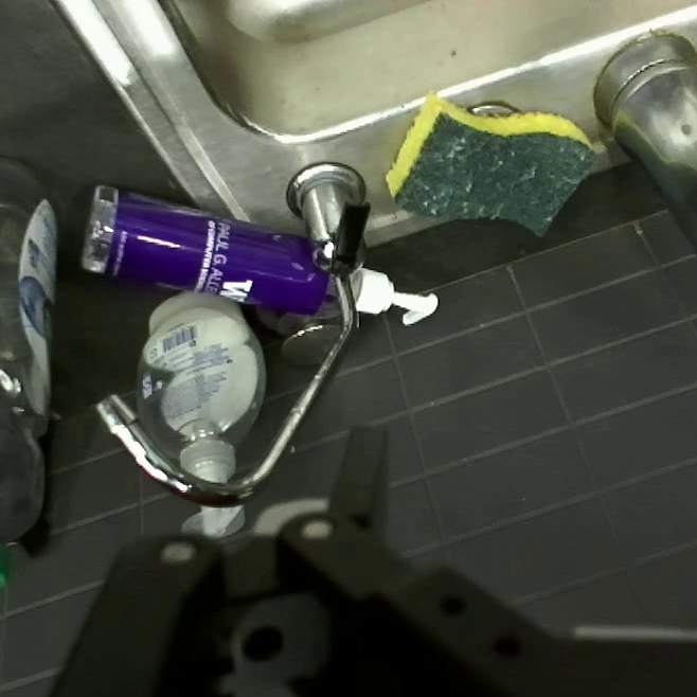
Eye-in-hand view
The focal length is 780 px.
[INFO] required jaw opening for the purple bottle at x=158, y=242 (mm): 42
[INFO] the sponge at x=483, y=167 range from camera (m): 0.44
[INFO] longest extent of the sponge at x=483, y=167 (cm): 11
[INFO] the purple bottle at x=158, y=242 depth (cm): 42
